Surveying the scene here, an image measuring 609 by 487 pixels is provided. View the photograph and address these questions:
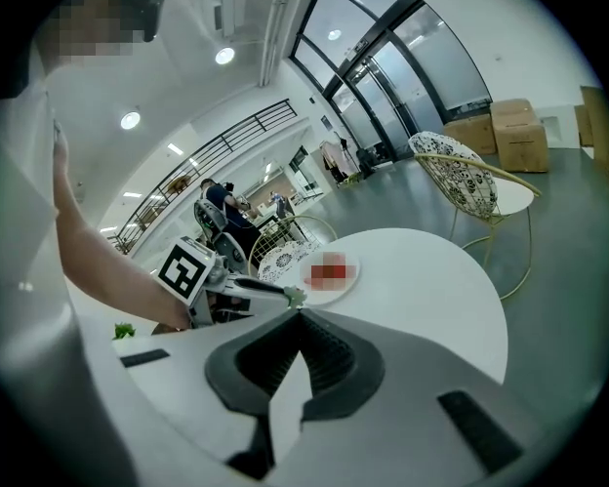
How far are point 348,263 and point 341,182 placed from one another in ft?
15.217

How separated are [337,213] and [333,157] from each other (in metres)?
2.037

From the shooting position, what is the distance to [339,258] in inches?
13.26

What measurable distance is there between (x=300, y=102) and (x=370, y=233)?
547.7 centimetres

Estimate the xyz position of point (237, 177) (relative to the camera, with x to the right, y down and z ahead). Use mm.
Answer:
(-2209, -2194, 4378)

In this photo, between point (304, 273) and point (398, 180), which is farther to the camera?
point (398, 180)

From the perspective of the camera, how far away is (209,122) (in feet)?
11.184

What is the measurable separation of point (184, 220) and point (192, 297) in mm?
5297

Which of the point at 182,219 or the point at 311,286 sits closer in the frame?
the point at 311,286

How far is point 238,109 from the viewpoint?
11.682 feet

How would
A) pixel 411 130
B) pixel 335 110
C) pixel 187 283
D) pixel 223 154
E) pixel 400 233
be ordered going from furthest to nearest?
pixel 223 154 → pixel 335 110 → pixel 411 130 → pixel 400 233 → pixel 187 283

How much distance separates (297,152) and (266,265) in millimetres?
5515

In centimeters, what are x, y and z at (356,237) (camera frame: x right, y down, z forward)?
(14.4, -1.6, 39.6)

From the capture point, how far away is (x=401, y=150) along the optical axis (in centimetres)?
284.4

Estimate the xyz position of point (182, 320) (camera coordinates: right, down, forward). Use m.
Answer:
(-0.190, 0.123, 0.178)

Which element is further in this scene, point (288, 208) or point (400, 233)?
point (288, 208)

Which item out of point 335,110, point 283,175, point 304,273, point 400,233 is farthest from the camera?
point 283,175

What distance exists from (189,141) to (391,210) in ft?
19.629

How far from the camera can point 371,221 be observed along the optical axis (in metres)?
1.997

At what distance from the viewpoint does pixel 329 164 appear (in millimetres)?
4097

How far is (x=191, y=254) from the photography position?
17.2cm

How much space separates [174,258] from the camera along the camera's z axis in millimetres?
164

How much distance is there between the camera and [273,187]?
5259 millimetres
